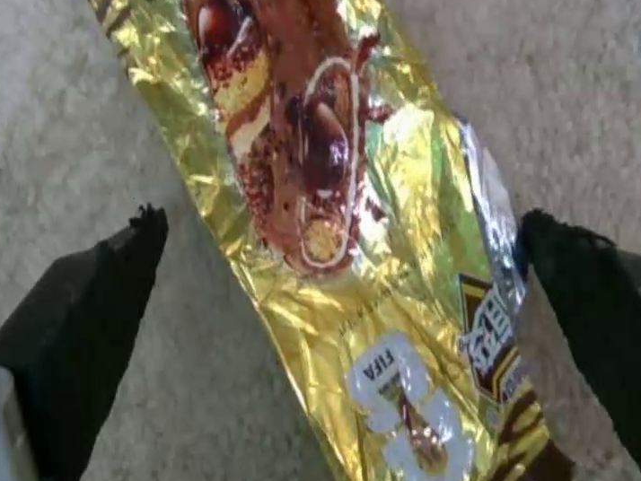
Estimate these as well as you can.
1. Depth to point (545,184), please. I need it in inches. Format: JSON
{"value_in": 4.8}
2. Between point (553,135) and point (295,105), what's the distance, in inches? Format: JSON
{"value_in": 2.9}
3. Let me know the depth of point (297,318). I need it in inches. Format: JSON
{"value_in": 4.3}
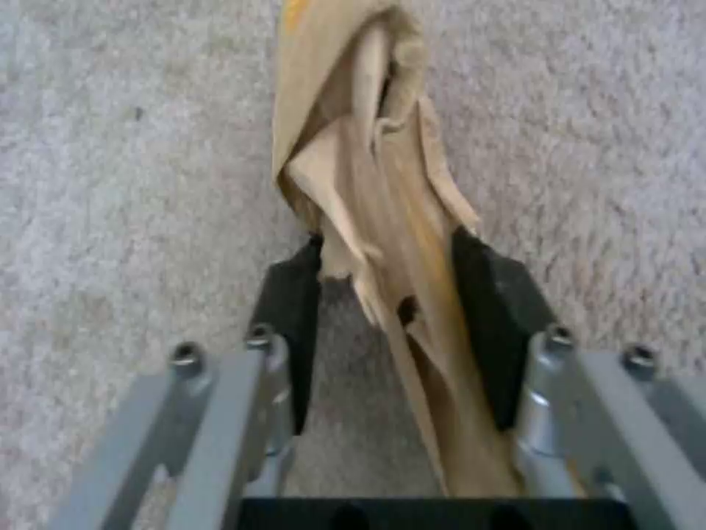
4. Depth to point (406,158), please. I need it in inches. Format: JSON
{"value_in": 4.4}
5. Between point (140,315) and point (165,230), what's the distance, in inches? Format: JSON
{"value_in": 1.0}
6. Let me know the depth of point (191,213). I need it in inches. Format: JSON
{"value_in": 5.3}
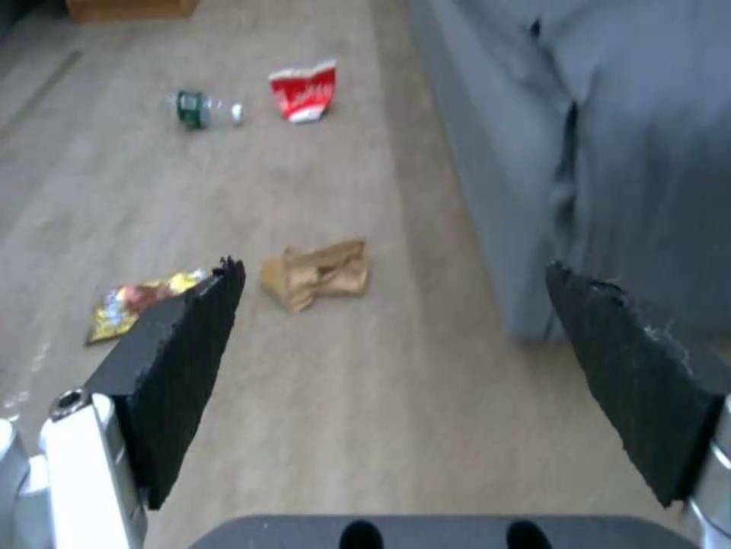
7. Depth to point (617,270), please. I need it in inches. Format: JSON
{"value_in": 15.2}
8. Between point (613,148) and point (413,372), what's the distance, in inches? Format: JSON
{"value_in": 12.6}
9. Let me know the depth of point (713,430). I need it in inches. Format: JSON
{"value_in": 2.8}
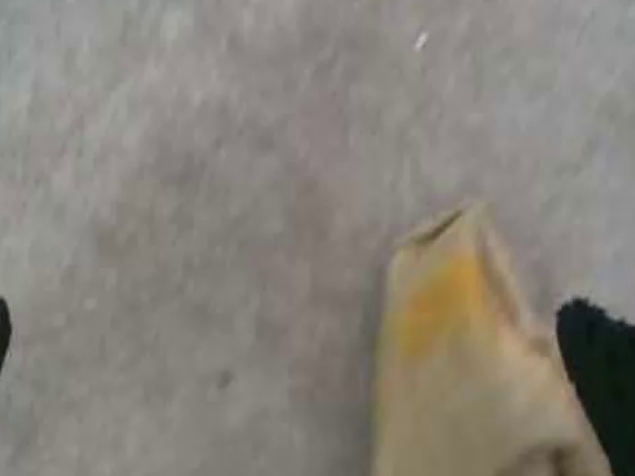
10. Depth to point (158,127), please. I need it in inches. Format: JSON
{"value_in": 8.7}
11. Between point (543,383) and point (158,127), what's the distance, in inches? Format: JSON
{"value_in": 5.2}
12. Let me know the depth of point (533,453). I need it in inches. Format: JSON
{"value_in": 5.5}
